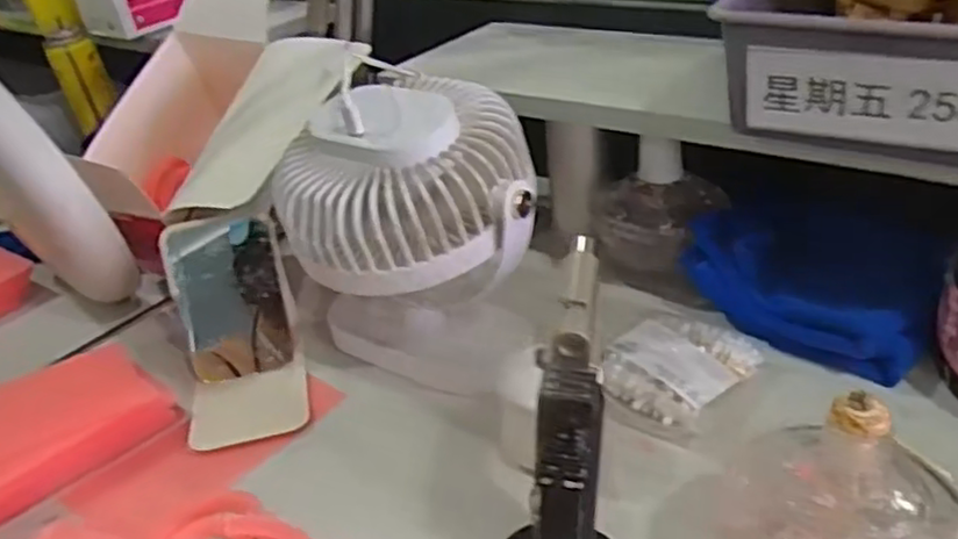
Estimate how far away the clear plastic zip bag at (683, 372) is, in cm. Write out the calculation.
Opposite edges: (602, 362), (762, 361)
Physical span: about 9.1 cm
Span in the image = sqrt((762 - 602)^2 + (362 - 361)^2) = 160 px
Focal length: about 780 px
Distance = focal length * physical span / span in the image = 780 * 9.1 / 160 = 44.4 cm
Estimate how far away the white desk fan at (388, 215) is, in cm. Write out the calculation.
Opposite edges: (416, 73), (416, 382)
Physical span: about 18.0 cm
Span in the image = 382 - 73 = 309 px
Distance = focal length * physical span / span in the image = 780 * 18.0 / 309 = 45.4 cm
